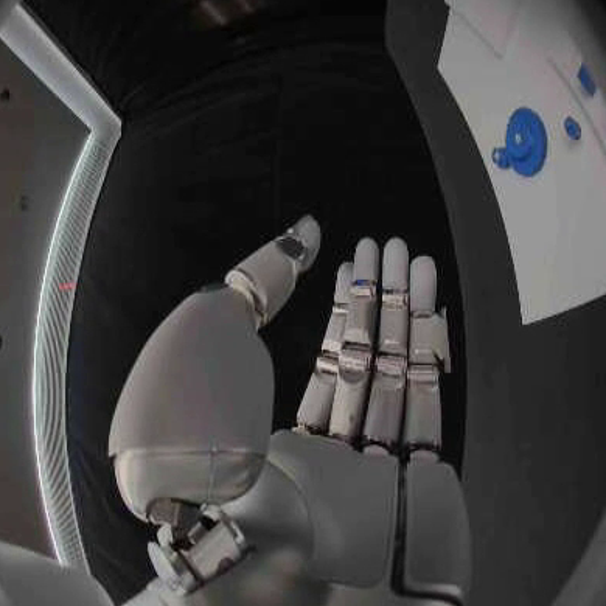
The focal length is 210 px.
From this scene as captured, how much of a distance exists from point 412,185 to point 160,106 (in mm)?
1391

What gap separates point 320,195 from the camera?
47.5 centimetres

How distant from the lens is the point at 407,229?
1.304ft

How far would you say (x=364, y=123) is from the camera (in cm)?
47.9

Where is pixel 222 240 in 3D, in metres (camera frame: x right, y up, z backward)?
(-0.211, 0.136, -0.530)

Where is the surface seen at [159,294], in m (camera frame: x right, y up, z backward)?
(-0.438, 0.024, -0.557)

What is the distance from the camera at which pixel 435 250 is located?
1.216ft

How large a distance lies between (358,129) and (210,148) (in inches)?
19.74

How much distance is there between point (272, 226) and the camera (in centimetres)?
50.3

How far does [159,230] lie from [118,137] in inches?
48.88

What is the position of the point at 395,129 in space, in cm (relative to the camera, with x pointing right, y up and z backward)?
(23.9, 35.0, -44.7)

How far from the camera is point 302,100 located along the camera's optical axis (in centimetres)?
56.3

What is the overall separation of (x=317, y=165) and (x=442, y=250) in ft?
1.084

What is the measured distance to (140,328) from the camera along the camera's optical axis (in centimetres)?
55.7

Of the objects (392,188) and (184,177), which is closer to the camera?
(392,188)

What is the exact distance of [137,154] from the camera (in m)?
0.822

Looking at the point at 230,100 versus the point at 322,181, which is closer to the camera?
the point at 322,181

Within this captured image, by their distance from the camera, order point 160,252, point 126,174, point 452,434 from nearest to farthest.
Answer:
1. point 452,434
2. point 160,252
3. point 126,174

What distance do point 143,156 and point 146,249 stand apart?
544mm

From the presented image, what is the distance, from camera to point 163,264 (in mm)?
576

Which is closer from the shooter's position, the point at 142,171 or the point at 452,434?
the point at 452,434

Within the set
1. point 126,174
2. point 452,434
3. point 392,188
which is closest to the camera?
point 452,434

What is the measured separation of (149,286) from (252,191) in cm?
41.2
